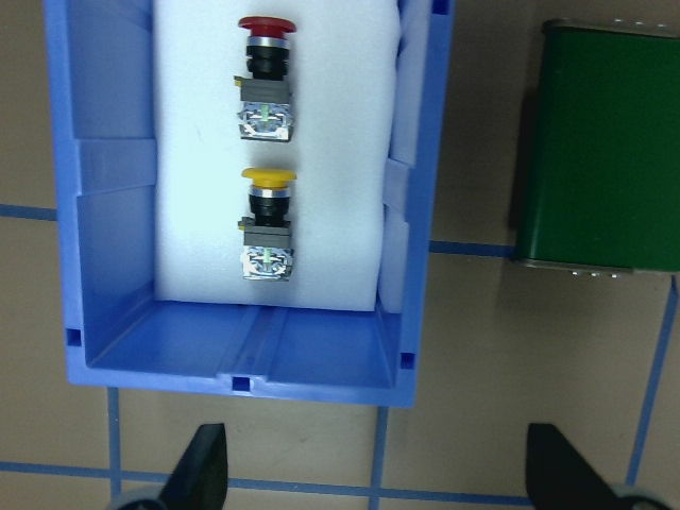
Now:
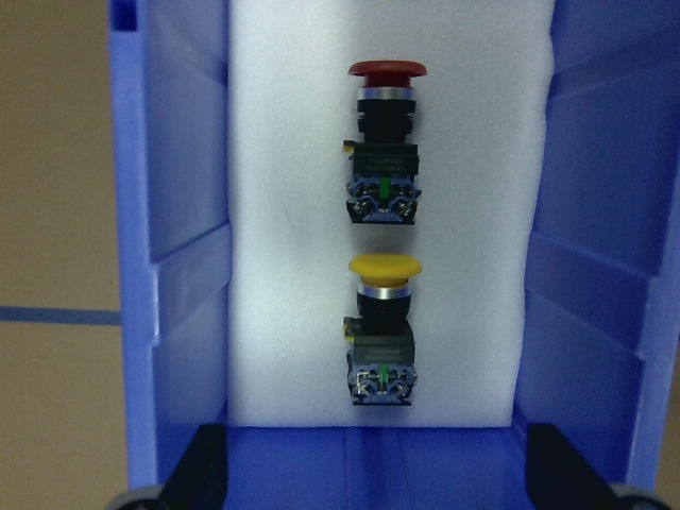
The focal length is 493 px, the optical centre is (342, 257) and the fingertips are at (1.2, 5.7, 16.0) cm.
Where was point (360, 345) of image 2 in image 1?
[249, 233]
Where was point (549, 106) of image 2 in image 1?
[398, 62]
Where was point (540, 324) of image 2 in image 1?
[394, 233]
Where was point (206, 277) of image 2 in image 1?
[129, 168]
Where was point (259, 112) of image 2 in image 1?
[176, 53]
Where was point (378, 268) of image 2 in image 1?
[263, 174]
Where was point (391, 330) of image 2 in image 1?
[274, 224]
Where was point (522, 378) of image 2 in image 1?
[382, 275]
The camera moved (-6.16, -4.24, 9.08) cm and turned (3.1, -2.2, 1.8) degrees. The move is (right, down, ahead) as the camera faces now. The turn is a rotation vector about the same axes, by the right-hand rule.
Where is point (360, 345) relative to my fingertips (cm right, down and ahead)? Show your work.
Match in image 1: (249, 233)
Lens distortion: small
Corrected for the turn = (249, 233) rotated by (-3.1, 2.2, -1.8) degrees = (268, 262)
Disparity in x = 268 - 360 = -92 px
Pixels from centre = 268 - 342 = -74 px
Depth = (focal length * move right - pixels from centre * move ahead) / disparity = (493 * (-6.16) - (-74) * 9.08) / (-92) = (-3036.88 - (-671.92)) / (-92) = -2364.96 / (-92) = 25.7 cm
Right of the camera = (x - centre x) * depth / focal length = (360 - 342) * 25.7 / 493 = 0.9 cm
Down from the camera = (y - centre y) * depth / focal length = (345 - 257) * 25.7 / 493 = 4.6 cm
From the fingertips = (right, down, depth) - fingertips = (0.9, 4.6, 25.7) - (1.2, 5.7, 16.0) = (-0.3, -1.1, 9.7) cm
Between the fingers? no
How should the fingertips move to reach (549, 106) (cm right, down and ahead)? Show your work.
Match in image 1: (398, 62)
Lens distortion: small
Corrected for the turn = (398, 62) rotated by (-3.1, 2.2, -1.8) degrees = (410, 89)
Disparity in x = 410 - 549 = -139 px
Pixels from centre = 410 - 342 = 68 px
Depth = (focal length * move right - pixels from centre * move ahead) / disparity = (493 * (-6.16) - 68 * 9.08) / (-139) = (-3036.88 - 617.44) / (-139) = -3654.32 / (-139) = 26.3 cm
Right of the camera = (x - centre x) * depth / focal length = (549 - 342) * 26.3 / 493 = 11.0 cm
Down from the camera = (y - centre y) * depth / focal length = (106 - 257) * 26.3 / 493 = -8.1 cm
From the fingertips = (right, down, depth) - fingertips = (11.0, -8.1, 26.3) - (1.2, 5.7, 16.0) = (9.8, -13.8, 10.3) cm
Between the fingers? no
